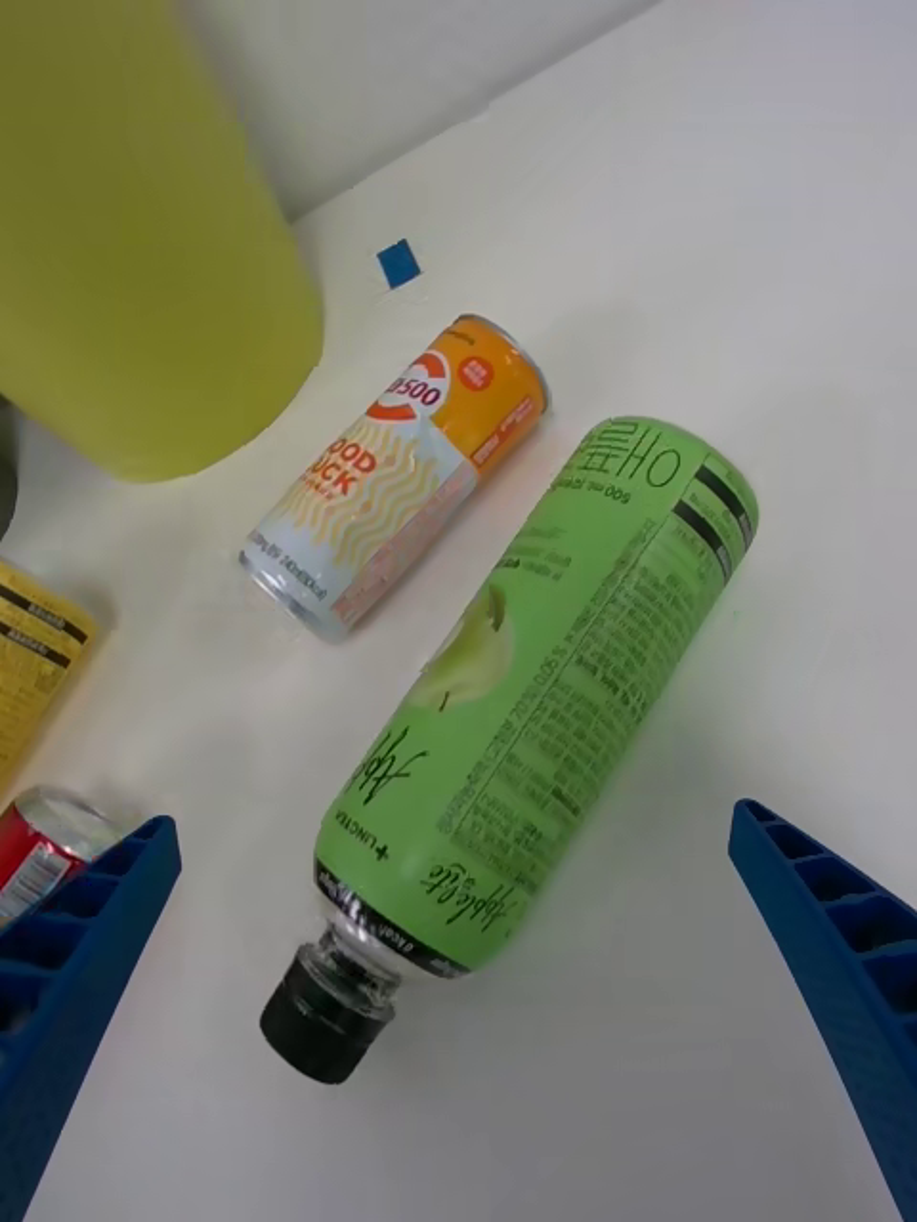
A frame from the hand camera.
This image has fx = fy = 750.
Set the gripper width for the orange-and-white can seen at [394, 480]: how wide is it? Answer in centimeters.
Close to 5.2 cm.
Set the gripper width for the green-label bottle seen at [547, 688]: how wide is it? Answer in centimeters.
Close to 6.1 cm.
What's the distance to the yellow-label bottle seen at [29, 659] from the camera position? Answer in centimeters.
I'd estimate 31.7 cm.
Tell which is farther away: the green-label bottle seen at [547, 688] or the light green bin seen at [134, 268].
The light green bin is farther.
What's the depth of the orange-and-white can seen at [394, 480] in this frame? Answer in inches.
It's roughly 10.9 in from the lens.
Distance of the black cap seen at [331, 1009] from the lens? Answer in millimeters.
195 mm or so.
